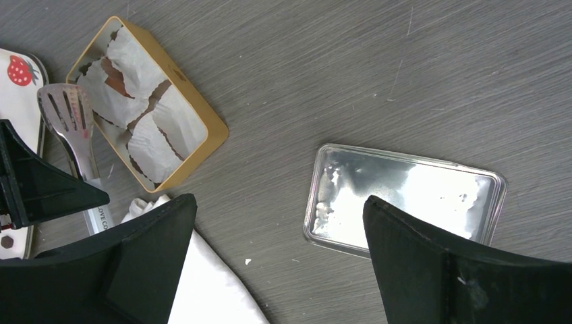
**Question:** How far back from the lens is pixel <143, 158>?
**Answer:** 15.1 in

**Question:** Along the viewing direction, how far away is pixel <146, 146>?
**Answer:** 15.1 in

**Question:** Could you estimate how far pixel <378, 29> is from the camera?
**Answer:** 12.2 in

